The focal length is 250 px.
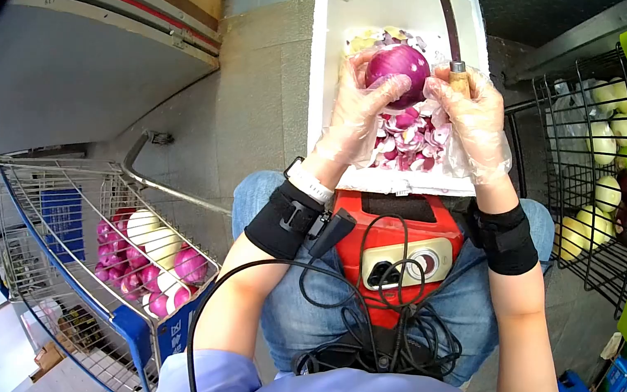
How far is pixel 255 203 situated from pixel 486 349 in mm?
447

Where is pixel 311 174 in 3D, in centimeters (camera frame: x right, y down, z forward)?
(-0.3, -2.4, 28.1)

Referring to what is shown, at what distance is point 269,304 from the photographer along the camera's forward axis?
37.1 centimetres

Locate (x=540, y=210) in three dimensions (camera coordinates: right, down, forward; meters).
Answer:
(0.338, 0.017, 0.264)

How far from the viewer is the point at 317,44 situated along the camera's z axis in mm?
549

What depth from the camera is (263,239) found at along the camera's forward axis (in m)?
0.303

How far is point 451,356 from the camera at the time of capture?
0.257 metres

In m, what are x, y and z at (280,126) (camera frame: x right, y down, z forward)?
(-0.125, -0.258, 0.916)

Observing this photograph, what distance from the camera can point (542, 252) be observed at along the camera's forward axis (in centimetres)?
25.1

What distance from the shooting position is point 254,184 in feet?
1.187

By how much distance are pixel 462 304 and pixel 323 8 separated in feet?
2.401

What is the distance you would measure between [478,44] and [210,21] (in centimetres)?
106.6

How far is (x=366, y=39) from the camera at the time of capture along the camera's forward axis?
0.769 m

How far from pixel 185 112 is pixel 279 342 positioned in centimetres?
106.2

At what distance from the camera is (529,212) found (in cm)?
27.1

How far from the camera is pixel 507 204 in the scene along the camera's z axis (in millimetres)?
207
